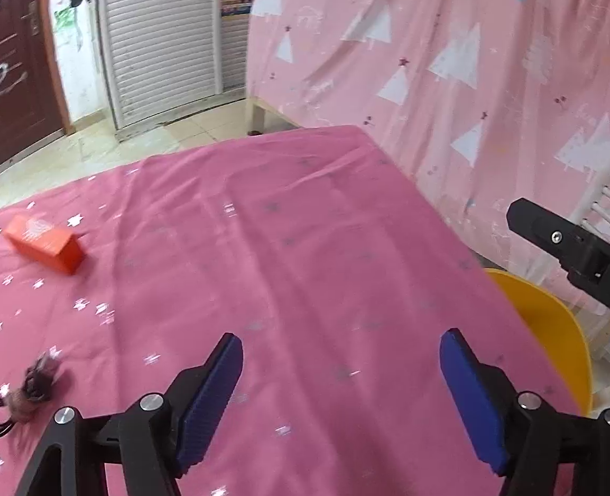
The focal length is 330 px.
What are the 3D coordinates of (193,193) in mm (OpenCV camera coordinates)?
(-93, -45, 256)

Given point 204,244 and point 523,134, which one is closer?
point 204,244

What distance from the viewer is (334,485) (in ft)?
0.39

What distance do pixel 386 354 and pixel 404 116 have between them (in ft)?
3.44

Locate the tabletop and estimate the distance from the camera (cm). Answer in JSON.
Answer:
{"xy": [316, 264], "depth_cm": 21.2}

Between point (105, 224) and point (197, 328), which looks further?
point (105, 224)

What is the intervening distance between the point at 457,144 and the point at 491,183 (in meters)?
0.17

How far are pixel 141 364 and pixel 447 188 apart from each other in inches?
39.92

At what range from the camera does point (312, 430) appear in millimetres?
139

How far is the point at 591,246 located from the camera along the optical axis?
8.8 centimetres

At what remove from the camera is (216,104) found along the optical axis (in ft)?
6.83

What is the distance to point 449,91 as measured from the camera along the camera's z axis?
0.87m

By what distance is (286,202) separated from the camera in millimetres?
253

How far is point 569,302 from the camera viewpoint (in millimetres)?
735

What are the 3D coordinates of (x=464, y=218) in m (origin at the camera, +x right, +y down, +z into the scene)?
(0.511, -0.099, 0.954)

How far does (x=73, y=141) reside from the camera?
5.994ft

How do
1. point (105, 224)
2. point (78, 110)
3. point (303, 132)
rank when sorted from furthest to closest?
point (78, 110) → point (303, 132) → point (105, 224)

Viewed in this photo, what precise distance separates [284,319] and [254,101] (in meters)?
1.67
